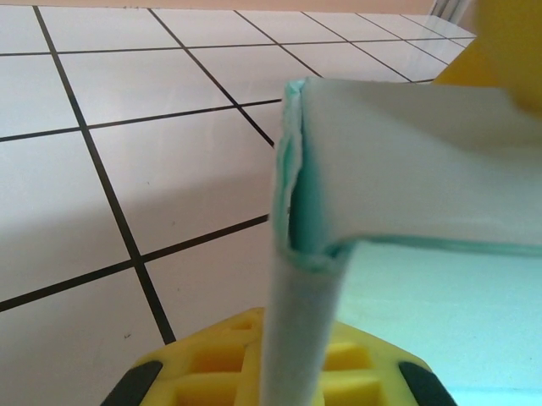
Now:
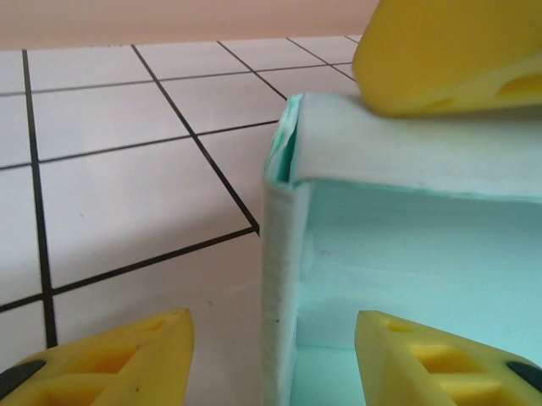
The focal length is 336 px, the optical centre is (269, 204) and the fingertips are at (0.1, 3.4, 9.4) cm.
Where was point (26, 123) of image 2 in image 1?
[62, 85]
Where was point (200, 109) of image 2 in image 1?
[236, 79]
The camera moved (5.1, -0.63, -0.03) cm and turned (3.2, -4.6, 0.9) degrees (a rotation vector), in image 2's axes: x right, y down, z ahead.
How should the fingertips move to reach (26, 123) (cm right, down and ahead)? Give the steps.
Match in image 1: (62, 85)
Lens distortion: small
Corrected for the turn = (62, 85) rotated by (-3.2, 4.6, -0.9) degrees = (99, 113)
Parallax in x = 99 − 26 = 73 px
Pixels from centre = 99 − 269 = -170 px
Depth = (focal length × move right − pixels from centre × move ahead) ÷ parallax = (336 × 5.1 − (-170) × (-0.03)) ÷ 73 = (1713.6 − 5.1) ÷ 73 = 1708.5 ÷ 73 = 23.4 cm
Right of the camera ≈ -17.2 cm
Down from the camera ≈ -5.7 cm
From the fingertips = (right, down, depth) − fingertips = (-17.2, -5.7, 23.4) − (0.1, 3.4, 9.4) = (-17.3, -9.1, 14.0) cm
Between the fingers? no
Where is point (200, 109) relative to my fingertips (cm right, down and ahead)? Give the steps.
Match in image 1: (236, 79)
Lens distortion: small
Corrected for the turn = (236, 79) rotated by (-3.2, 4.6, -0.9) degrees = (262, 101)
Parallax in x = 262 − 200 = 62 px
Pixels from centre = 262 − 269 = -7 px
Depth = (focal length × move right − pixels from centre × move ahead) ÷ parallax = (336 × 5.1 − (-7) × (-0.03)) ÷ 62 = (1713.6 − 0.21) ÷ 62 = 1713.39 ÷ 62 = 27.6 cm
Right of the camera = (x − centre x) × depth ÷ focal length = (200 − 269) × 27.6 ÷ 336 = -5.7 cm
Down from the camera = (y − centre y) × depth ÷ focal length = (109 − 204) × 27.6 ÷ 336 = -7.8 cm
From the fingertips = (right, down, depth) − fingertips = (-5.7, -7.8, 27.6) − (0.1, 3.4, 9.4) = (-5.8, -11.2, 18.2) cm
Between the fingers? no
